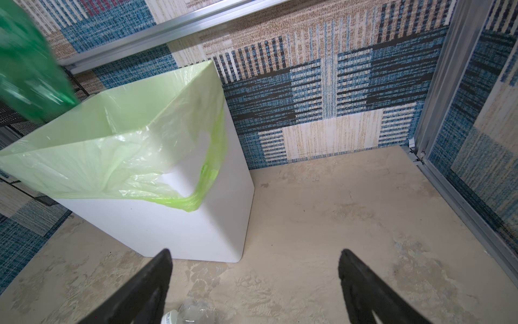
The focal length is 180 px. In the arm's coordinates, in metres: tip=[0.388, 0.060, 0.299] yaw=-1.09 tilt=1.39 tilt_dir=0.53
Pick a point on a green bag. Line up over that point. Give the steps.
Green bag: pixel (103, 152)
Spot straight below the gripper: below the image
Gap right in the image ≈ -0.161 m
Gap up in the image ≈ 0.119 m
Image right, in the arm's axes = (cos(yaw), sin(yaw)) = (cos(-1.09), sin(-1.09)) = (0.462, -0.887)
Image up, in the arm's axes = (-sin(yaw), cos(yaw)) = (0.887, 0.462)
Move = gap right × image right + gap up × image up = -0.161 × (0.462, -0.887) + 0.119 × (0.887, 0.462) = (0.031, 0.198) m
New position = tip + move = (0.388, 0.060) + (0.031, 0.198) = (0.419, 0.258) m
Length of the move = √(0.031² + 0.198²) = 0.200 m
Lined up to begin with (within 0.02 m)? 0.200 ≥ 0.02, so no
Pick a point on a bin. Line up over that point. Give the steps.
Bin: pixel (139, 159)
Spot straight below the gripper: below the image
Gap right in the image ≈ -0.122 m
Gap up in the image ≈ 0.111 m
Image right, in the arm's axes = (cos(yaw), sin(yaw)) = (cos(-1.09), sin(-1.09)) = (0.462, -0.887)
Image up, in the arm's axes = (-sin(yaw), cos(yaw)) = (0.887, 0.462)
Move = gap right × image right + gap up × image up = -0.122 × (0.462, -0.887) + 0.111 × (0.887, 0.462) = (0.042, 0.159) m
New position = tip + move = (0.388, 0.060) + (0.042, 0.159) = (0.430, 0.219) m
Length of the move = √(0.042² + 0.159²) = 0.164 m
Lined up to begin with (within 0.02 m)? 0.164 ≥ 0.02, so no
